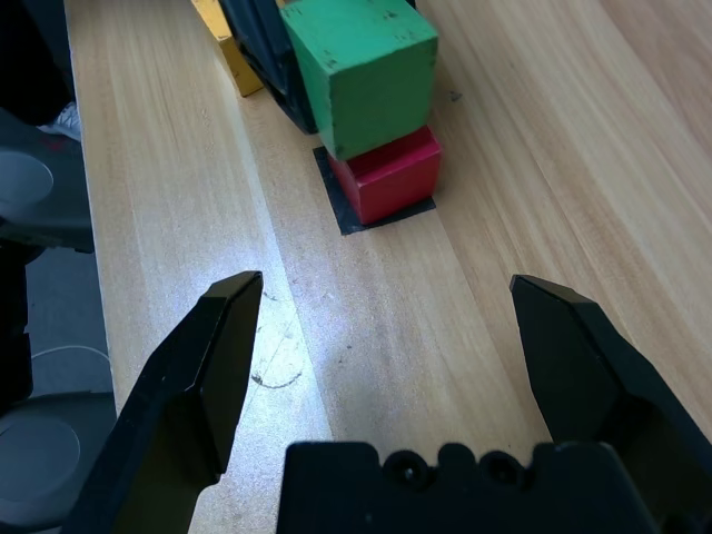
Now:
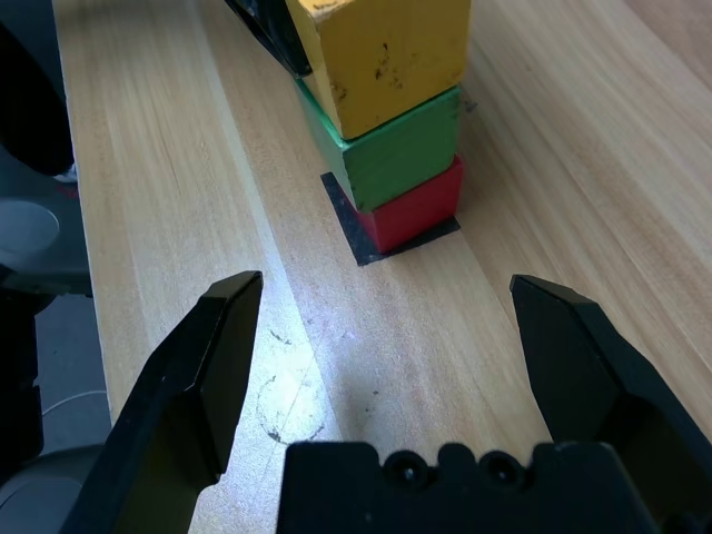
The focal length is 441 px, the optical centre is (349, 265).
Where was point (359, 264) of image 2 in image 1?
[343, 233]
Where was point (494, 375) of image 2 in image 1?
[453, 338]
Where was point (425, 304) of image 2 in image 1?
[399, 273]
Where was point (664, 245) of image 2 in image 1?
[612, 236]
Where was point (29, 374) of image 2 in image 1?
[20, 321]
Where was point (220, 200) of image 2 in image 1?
[218, 165]
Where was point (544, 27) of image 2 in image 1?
[530, 27]
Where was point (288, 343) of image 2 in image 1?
[274, 299]
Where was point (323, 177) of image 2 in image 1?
[315, 151]
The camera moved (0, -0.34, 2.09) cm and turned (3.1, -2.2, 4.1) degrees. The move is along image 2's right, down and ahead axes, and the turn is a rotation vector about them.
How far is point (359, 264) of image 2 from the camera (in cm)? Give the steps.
In image 1: (343, 233)
Lens distortion: small
With the camera's turn undone = (343, 233) rotated by (-3.1, 2.2, -4.1) degrees = (359, 257)
Shift in y = 257 - 264 = -7 px, too small to triangulate
Depth ≈ 19.7 cm
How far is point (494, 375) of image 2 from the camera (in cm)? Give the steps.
In image 1: (453, 338)
Lens distortion: small
With the camera's turn undone = (453, 338) rotated by (-3.1, 2.2, -4.1) degrees = (478, 355)
Shift in y = 355 - 375 = -20 px
Pixels from centre = 355 - 265 = 90 px
Depth = (focal length × move down - pixels from centre × move ahead) / shift = (441 × (-0.34) - 90 × 2.09) / (-20) = (-149.94 - 188.1) / (-20) = -338.04 / (-20) = 16.9 cm
